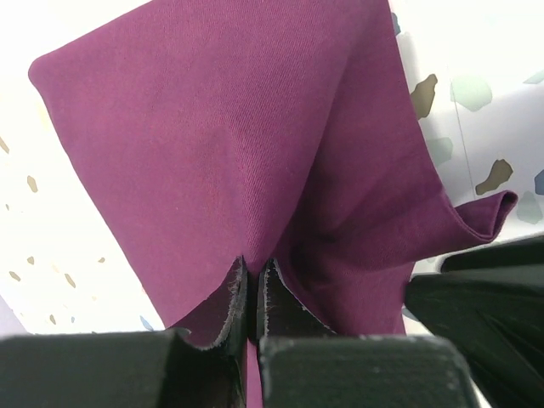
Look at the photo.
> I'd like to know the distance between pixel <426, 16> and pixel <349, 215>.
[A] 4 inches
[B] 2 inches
A
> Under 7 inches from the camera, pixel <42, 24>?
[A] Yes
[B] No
B
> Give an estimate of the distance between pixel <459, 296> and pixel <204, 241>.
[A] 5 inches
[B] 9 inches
A
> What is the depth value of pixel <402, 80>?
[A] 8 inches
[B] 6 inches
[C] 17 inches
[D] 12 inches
B
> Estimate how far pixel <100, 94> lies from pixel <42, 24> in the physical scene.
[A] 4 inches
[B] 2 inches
A
